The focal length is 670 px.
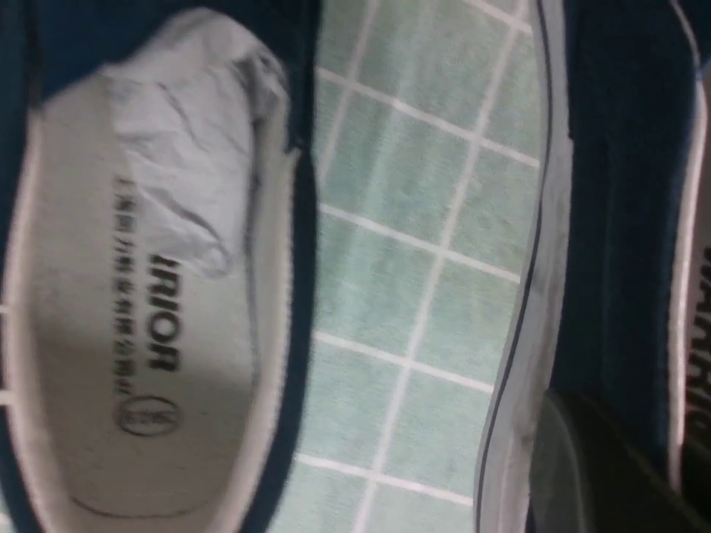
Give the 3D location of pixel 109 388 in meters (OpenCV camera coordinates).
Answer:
(-0.065, 0.032, 0.175)

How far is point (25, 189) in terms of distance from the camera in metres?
0.13

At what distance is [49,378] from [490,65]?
0.545 feet

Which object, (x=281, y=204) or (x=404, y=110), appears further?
(x=404, y=110)

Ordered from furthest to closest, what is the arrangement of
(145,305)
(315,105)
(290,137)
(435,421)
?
(435,421)
(315,105)
(145,305)
(290,137)

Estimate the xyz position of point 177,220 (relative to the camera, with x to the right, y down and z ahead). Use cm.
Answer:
(-4.7, -1.2, 17.3)

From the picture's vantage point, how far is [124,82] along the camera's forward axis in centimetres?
15.9

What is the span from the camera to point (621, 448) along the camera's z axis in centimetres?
9.6

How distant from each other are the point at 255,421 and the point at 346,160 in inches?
3.76

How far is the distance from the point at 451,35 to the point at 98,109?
0.381 ft

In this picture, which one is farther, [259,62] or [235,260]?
[235,260]

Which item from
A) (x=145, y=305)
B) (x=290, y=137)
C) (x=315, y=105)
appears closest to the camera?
(x=290, y=137)

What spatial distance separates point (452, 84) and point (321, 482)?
0.14 m

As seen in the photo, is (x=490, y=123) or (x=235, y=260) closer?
(x=235, y=260)

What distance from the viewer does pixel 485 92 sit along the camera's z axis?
22.6 cm

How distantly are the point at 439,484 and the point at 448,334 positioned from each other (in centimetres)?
5.3

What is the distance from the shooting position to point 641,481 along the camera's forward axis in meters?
0.09

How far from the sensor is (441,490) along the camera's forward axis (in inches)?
9.18

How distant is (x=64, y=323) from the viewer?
171 mm

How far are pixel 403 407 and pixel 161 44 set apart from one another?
140 millimetres

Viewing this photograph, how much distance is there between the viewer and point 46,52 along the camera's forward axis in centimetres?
13.1

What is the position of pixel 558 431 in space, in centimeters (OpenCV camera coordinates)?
(3.1, 2.6, 10.5)

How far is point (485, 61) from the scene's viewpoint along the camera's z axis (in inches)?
8.87
